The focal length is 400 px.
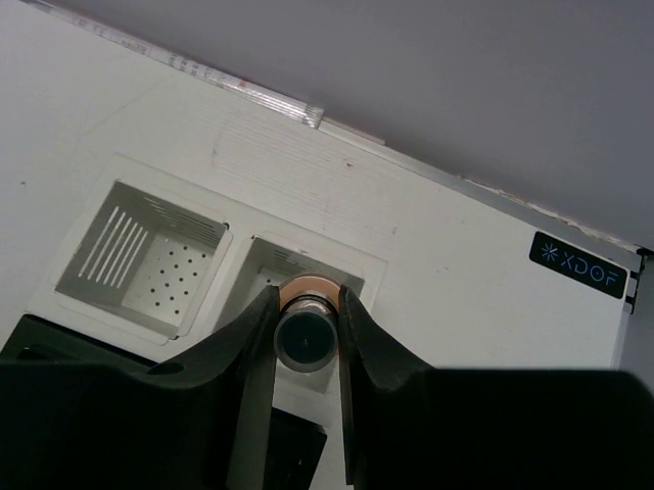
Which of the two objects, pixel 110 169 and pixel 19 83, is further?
pixel 19 83

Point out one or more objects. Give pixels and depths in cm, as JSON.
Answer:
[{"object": "tan foundation bottle", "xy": [306, 338], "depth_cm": 12.2}]

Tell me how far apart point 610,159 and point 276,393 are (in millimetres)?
325

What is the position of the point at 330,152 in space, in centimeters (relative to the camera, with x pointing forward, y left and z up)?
(40.5, -0.3, 10.0)

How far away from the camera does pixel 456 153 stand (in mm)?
410

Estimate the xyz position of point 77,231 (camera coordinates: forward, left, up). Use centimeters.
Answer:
(23.5, 14.8, 1.2)

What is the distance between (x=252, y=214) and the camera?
0.250 meters

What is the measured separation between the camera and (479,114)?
0.340 metres

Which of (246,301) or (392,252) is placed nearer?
(246,301)

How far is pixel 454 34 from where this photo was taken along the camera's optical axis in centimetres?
27.4

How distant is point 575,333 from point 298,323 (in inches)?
15.05

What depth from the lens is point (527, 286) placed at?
0.401 meters

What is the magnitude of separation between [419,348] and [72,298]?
28.3 centimetres

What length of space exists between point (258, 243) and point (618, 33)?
0.247 m

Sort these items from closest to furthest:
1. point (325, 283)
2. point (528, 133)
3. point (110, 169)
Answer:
point (325, 283) < point (110, 169) < point (528, 133)

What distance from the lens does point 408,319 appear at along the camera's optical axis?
0.379 meters

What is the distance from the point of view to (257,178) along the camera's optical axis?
389 mm

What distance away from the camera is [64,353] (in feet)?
0.726
